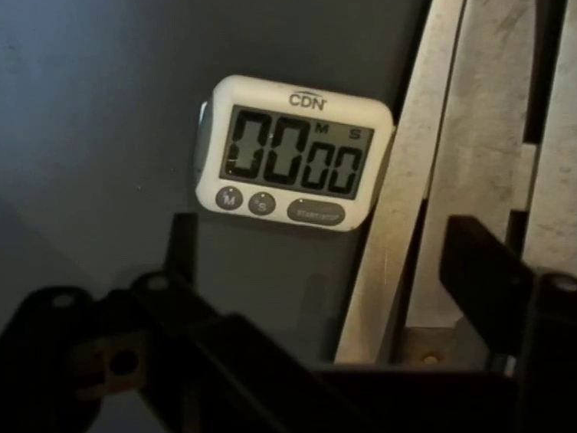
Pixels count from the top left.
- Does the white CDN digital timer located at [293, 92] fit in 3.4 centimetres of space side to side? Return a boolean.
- False
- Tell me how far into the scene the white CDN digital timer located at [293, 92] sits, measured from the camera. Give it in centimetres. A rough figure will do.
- 24 centimetres.
